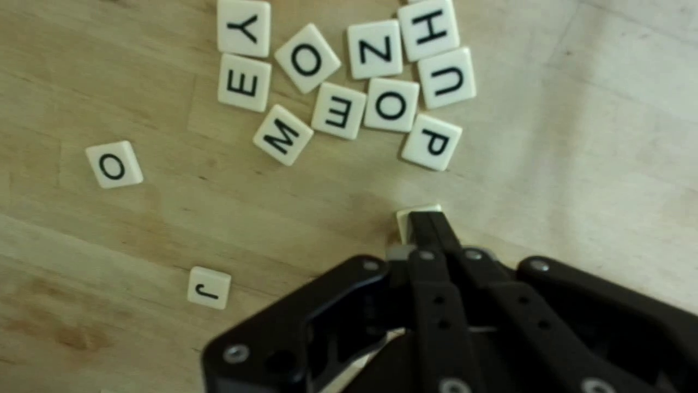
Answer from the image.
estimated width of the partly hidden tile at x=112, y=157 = 1.9 cm
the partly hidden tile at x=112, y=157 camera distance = 16.9 cm
